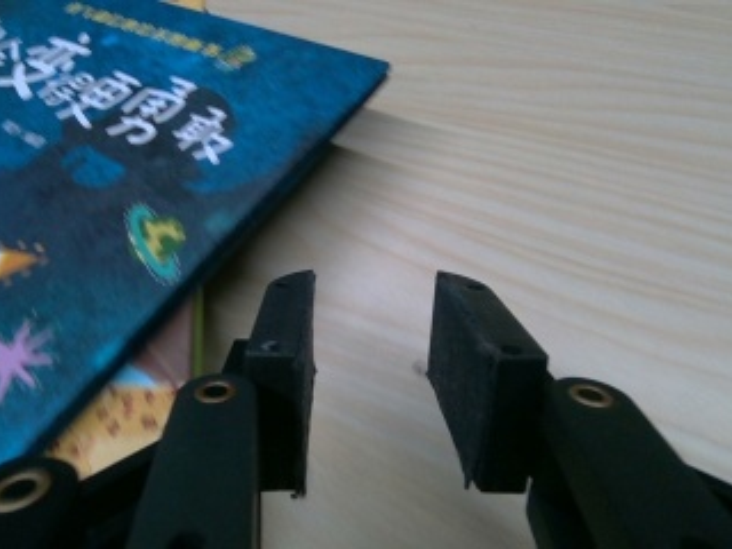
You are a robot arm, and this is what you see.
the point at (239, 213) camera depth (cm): 13.0
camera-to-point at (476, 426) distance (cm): 8.0
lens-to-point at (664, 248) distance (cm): 16.6
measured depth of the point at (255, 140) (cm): 15.8
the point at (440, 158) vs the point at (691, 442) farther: point at (440, 158)
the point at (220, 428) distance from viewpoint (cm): 6.0
